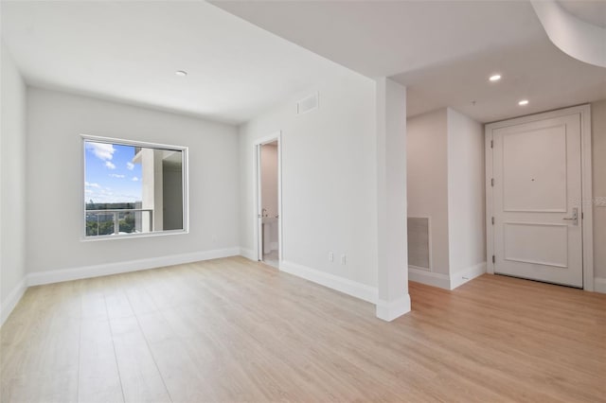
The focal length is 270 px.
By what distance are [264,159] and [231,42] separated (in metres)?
3.91

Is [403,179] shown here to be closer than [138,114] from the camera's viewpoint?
Yes

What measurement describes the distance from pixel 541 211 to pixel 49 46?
6522 millimetres

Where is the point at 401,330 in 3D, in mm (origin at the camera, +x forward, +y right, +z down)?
(2559, 913, 1204)

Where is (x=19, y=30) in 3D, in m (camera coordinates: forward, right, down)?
(2.65, -2.74, -1.65)

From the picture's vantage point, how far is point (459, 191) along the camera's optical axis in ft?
13.2

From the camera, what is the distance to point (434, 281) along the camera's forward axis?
3.86 metres

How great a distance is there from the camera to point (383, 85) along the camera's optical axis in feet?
9.21

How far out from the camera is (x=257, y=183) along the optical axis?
5.45 m

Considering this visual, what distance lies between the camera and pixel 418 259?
4070 millimetres

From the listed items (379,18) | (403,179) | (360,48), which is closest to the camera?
(379,18)

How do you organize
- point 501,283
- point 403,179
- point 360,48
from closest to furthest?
point 360,48, point 403,179, point 501,283

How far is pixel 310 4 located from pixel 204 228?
4.70 meters

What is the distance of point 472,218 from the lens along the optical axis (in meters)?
4.31

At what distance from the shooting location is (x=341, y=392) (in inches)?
68.7

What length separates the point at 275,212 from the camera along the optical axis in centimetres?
684

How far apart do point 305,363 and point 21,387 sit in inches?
74.4

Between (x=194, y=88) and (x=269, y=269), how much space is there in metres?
3.11

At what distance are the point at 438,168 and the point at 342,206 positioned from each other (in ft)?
4.95

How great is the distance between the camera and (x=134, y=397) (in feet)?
5.61

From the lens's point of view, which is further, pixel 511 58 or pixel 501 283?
pixel 501 283

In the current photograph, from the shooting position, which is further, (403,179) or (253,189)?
(253,189)

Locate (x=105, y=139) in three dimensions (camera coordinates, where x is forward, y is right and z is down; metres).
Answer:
(4.54, -3.26, -1.03)
